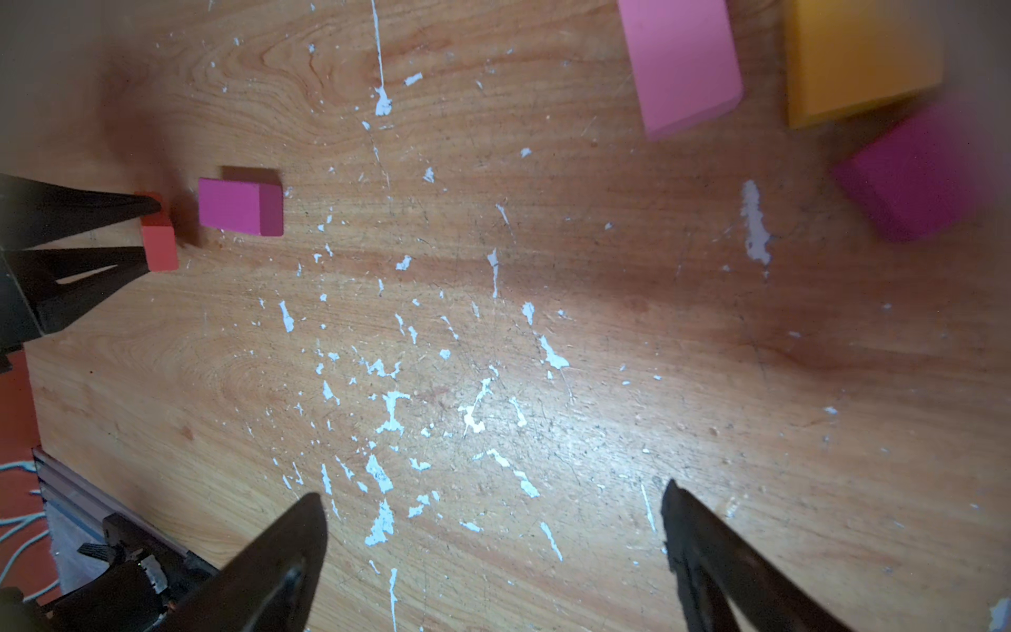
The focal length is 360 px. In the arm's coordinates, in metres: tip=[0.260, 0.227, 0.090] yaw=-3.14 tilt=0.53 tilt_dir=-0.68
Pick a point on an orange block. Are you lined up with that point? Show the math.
Orange block: pixel (859, 59)
Spot straight below the gripper: (567, 405)
Offset right in the picture: about 0.084 m
Offset up in the picture: about 0.116 m
Picture right, in the arm's axes = (cos(yaw), sin(yaw)) = (cos(-3.14), sin(-3.14)) = (-1.000, -0.002)
Picture up, in the arm's axes = (-sin(yaw), cos(yaw)) = (0.002, -1.000)
Move = offset right * picture right + offset up * picture up = 0.084 * (-1.000, -0.002) + 0.116 * (0.002, -1.000) = (-0.084, -0.116) m
Target = tip + move = (0.260, 0.227) + (-0.084, -0.116) = (0.176, 0.111) m
Distance to move = sqrt((-0.084)^2 + (-0.116)^2) = 0.143 m
Lined up (within 0.02 m)? 0.143 >= 0.02, so no
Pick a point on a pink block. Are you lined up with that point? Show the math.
Pink block: pixel (684, 65)
Spot straight below the gripper: (567, 405)
Offset right in the picture: about 0.039 m
Offset up in the picture: about 0.122 m
Picture right, in the arm's axes = (cos(yaw), sin(yaw)) = (cos(-3.14), sin(-3.14)) = (-1.000, -0.002)
Picture up, in the arm's axes = (-sin(yaw), cos(yaw)) = (0.002, -1.000)
Move = offset right * picture right + offset up * picture up = 0.039 * (-1.000, -0.002) + 0.122 * (0.002, -1.000) = (-0.039, -0.122) m
Target = tip + move = (0.260, 0.227) + (-0.039, -0.122) = (0.221, 0.105) m
Distance to move = sqrt((-0.039)^2 + (-0.122)^2) = 0.128 m
Lined up (within 0.02 m)? 0.128 >= 0.02, so no
